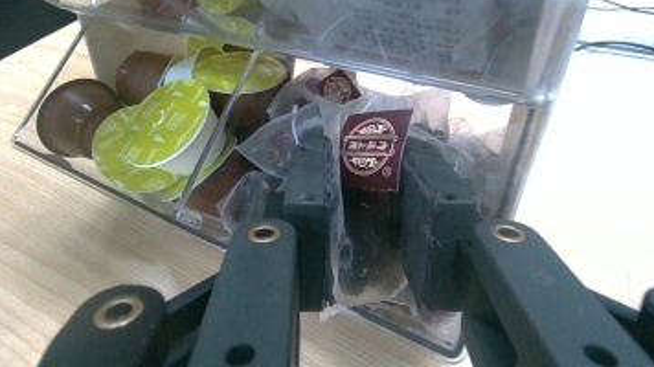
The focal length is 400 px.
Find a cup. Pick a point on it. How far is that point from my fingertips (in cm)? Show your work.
Where the fingertips would meet: at (359, 169), depth ≈ 11.2 cm
Cup: at (81, 103), depth ≈ 23.6 cm
Ahead = object depth - fingertip depth = 23.6 - 11.2 = 12.4 cm
Right of the fingertips ≈ -15.5 cm
Down from the fingertips ≈ -3.2 cm
Total distance = sqrt(ahead^2 + right^2 + down^2) = sqrt(12.4^2 + (-15.5)^2 + (-3.2)^2) = 20.1 cm
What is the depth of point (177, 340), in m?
0.061
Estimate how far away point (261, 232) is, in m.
0.072
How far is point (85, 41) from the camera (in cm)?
25.1
